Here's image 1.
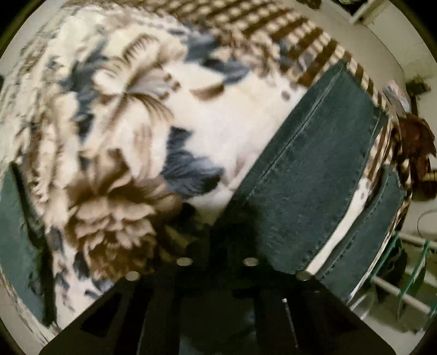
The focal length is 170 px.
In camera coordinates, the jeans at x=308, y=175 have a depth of 0.162 metres.
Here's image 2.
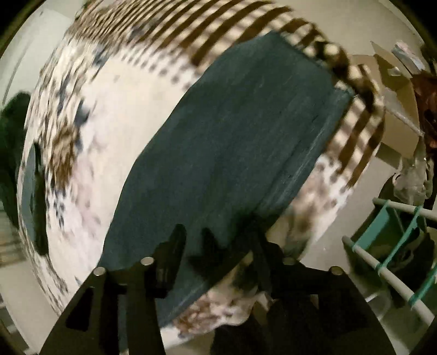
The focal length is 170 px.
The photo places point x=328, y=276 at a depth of 0.058 metres.
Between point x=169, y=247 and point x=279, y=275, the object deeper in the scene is point x=169, y=247.
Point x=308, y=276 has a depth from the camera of 0.060 metres.
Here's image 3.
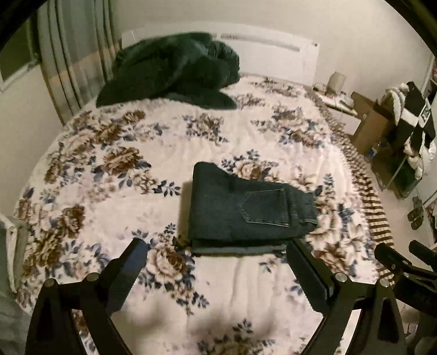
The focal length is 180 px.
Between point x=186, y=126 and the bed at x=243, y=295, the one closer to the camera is the bed at x=243, y=295.
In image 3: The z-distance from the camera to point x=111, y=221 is 0.443 metres.
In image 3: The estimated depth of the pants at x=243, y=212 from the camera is 0.409 metres.
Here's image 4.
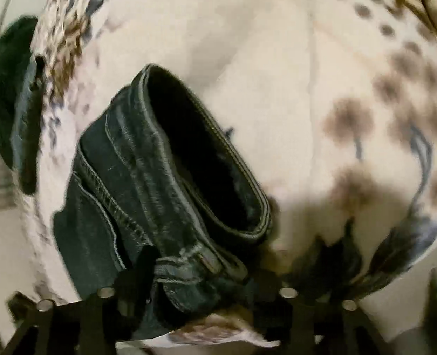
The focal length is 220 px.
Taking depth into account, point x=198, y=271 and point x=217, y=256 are 0.010 metres apart.
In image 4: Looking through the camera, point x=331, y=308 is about 0.062 metres away.
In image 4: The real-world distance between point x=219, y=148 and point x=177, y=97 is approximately 0.038 metres.
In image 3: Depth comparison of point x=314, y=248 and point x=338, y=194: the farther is point x=338, y=194.
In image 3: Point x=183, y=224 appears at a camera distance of 0.463 metres.
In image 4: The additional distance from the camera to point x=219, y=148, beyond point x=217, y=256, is 0.026 metres.
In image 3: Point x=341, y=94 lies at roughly 1.362 metres from the camera.
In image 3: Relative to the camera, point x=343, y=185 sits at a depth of 0.571 metres.
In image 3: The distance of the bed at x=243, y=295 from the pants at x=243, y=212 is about 0.208 metres.
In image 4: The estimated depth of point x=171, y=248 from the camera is 0.090 metres.
